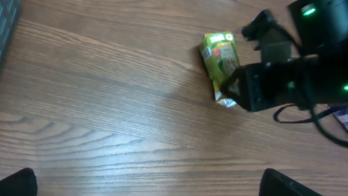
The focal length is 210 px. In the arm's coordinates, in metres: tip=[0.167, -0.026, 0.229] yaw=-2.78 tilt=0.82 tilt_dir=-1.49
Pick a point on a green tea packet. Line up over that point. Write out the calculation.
Green tea packet: pixel (222, 57)
Spot straight below the gripper: (96, 176)
Offset right in the picture ~ 0.201 m
Offset up in the picture ~ 0.205 m
Picture right, in the arm's axes = (cos(yaw), sin(yaw)) = (cos(-2.78), sin(-2.78)) = (-0.935, -0.354)
Picture up, in the arm's axes = (-sin(yaw), cos(yaw)) = (0.354, -0.935)
Move = offset right * picture right + offset up * picture up = 0.201 * (-0.935, -0.354) + 0.205 * (0.354, -0.935) = (-0.115, -0.263) m
New position = tip + move = (0.167, -0.026) + (-0.115, -0.263) = (0.052, -0.289) m
Length of the move = sqrt((-0.115)**2 + (-0.263)**2) = 0.287 m
Lined up already (within 0.02 m)? 0.287 >= 0.02, so no
